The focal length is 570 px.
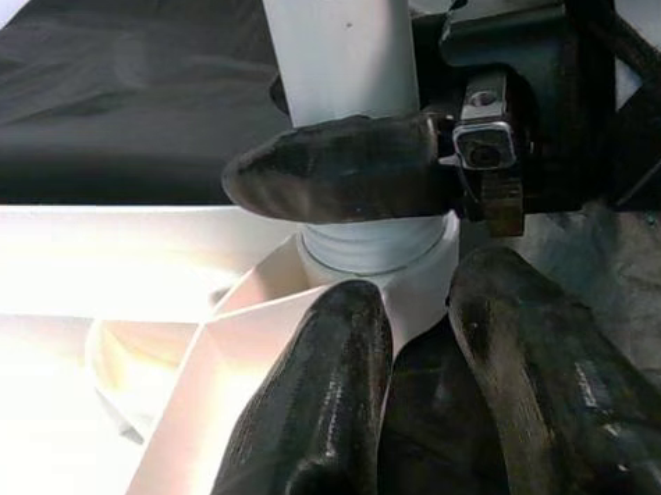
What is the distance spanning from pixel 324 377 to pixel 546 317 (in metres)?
0.029

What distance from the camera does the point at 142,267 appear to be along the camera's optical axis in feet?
0.715

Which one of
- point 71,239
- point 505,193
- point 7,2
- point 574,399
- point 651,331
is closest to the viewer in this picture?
point 574,399

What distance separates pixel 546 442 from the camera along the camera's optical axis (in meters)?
0.063

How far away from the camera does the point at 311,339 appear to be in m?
0.077

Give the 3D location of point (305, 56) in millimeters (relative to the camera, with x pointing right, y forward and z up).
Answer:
(-6, 129, 44)

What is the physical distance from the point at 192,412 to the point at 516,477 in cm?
10.5

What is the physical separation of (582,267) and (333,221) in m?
0.101

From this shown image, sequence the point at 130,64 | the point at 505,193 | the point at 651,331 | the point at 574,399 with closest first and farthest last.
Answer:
the point at 574,399 → the point at 505,193 → the point at 651,331 → the point at 130,64

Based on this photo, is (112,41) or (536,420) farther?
(112,41)

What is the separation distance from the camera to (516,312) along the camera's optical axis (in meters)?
0.075

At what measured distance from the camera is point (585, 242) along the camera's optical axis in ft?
0.649

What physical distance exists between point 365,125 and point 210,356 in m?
0.082

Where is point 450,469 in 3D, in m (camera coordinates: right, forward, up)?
(0.034, 0.161, -0.063)

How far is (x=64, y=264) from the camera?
226 millimetres

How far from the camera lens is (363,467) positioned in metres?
0.064

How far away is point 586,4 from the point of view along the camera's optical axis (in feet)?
0.341

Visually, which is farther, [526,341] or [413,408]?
[413,408]

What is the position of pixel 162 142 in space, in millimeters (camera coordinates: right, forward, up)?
(-85, 293, 54)

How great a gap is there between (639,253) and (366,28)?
129mm

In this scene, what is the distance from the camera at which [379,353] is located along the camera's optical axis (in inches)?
3.28
